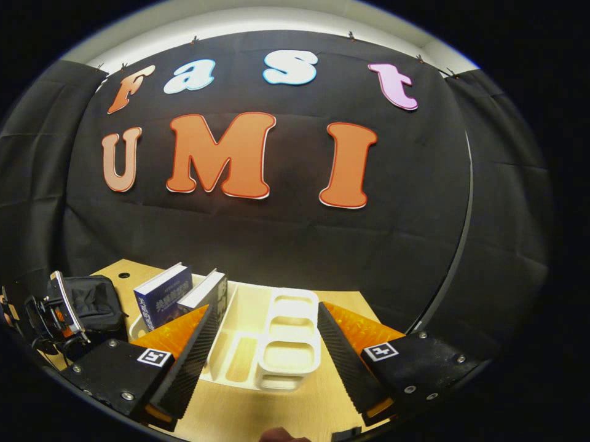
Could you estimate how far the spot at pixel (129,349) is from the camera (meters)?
0.047 meters
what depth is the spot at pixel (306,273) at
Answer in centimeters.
67.3 centimeters
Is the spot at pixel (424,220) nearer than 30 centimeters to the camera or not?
No
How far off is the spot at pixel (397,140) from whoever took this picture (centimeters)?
51.8 centimeters
